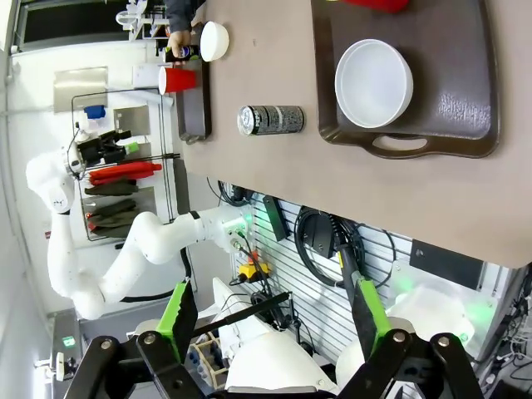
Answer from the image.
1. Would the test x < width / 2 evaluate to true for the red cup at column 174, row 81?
yes
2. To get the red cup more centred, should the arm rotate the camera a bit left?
yes
